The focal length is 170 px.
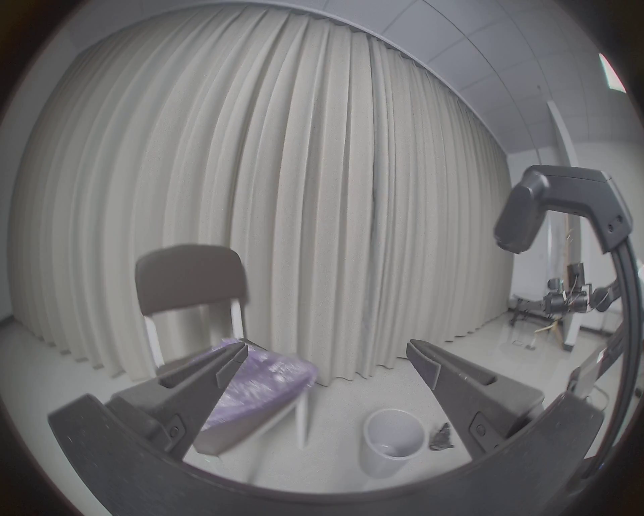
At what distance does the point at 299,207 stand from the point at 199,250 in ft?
1.51

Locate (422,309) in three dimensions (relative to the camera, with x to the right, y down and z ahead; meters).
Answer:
(0.740, 0.370, 1.137)

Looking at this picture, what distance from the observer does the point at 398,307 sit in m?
1.06

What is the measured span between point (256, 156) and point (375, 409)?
4.617ft

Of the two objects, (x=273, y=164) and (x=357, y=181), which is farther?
(x=357, y=181)

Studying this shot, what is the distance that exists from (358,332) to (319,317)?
0.809ft

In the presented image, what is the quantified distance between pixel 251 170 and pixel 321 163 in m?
0.39

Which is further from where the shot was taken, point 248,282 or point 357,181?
point 357,181

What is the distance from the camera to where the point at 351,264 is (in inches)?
37.46

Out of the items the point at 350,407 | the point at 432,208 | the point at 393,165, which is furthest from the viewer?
the point at 432,208

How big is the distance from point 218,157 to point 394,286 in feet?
3.97

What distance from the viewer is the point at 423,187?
3.591ft

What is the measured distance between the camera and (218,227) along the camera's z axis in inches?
26.73

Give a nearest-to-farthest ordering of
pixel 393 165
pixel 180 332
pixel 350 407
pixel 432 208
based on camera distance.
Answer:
pixel 180 332, pixel 350 407, pixel 393 165, pixel 432 208

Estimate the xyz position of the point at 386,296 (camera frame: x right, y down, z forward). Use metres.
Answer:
(0.386, 0.221, 0.987)

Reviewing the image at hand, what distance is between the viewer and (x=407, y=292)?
1.08m

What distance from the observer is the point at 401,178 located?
1003mm

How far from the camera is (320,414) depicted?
0.70 metres

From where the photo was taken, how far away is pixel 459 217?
126.3 cm

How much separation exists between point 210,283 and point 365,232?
760 mm

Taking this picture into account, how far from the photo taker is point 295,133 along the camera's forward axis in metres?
0.79

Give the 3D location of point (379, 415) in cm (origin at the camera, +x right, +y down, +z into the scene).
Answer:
(22.0, 59.4, 50.3)

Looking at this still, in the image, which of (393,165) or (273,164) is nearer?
(273,164)
